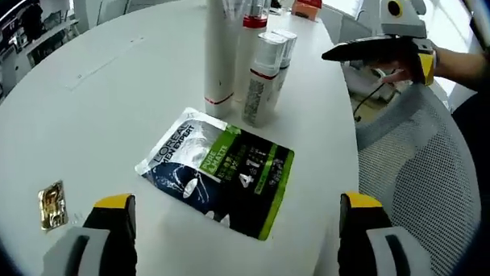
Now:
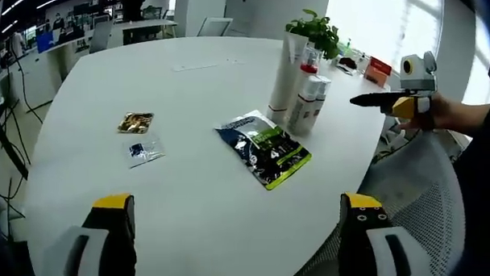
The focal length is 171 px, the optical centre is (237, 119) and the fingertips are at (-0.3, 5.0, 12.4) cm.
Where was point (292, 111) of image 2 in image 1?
[245, 96]
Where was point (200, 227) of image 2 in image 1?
out of view
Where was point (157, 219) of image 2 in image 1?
out of view
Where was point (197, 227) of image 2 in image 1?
out of view
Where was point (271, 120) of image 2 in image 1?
[217, 117]
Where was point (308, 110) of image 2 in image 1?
[271, 88]
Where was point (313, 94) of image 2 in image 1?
[276, 62]
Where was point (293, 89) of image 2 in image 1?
[237, 59]
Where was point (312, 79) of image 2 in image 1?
[271, 39]
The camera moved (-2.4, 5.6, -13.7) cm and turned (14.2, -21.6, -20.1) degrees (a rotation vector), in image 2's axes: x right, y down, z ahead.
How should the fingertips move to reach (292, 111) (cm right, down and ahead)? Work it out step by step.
In image 1: (245, 96)
Lens distortion: small
With the camera's turn undone = (245, 96) rotated by (-14.2, 21.6, 20.1) degrees = (314, 155)
Shift in y = 155 - 111 = 44 px
Pixels from centre = 155 - 119 = 36 px
Depth = (focal length * move down - pixels from centre * move ahead) / shift = (171 * 5.6 - 36 * (-13.7)) / 44 = (957.6 - (-493.2)) / 44 = 1450.8 / 44 = 33.0 cm
Right of the camera ~ 10.9 cm
Down from the camera ~ -1.6 cm
Offset = (right, down, depth) - fingertips = (10.9, -1.6, 33.0) - (-0.3, 5.0, 12.4) = (11.2, -6.6, 20.6) cm
Between the fingers? no
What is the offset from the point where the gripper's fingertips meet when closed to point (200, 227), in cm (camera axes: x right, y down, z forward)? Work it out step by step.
In image 1: out of view, so can't triangulate
Estimated depth ~ 17.1 cm
Right of the camera ~ -4.5 cm
Down from the camera ~ 12.9 cm
Offset = (right, down, depth) - fingertips = (-4.5, 12.9, 17.1) - (-0.3, 5.0, 12.4) = (-4.2, 7.9, 4.7) cm
Between the fingers? no
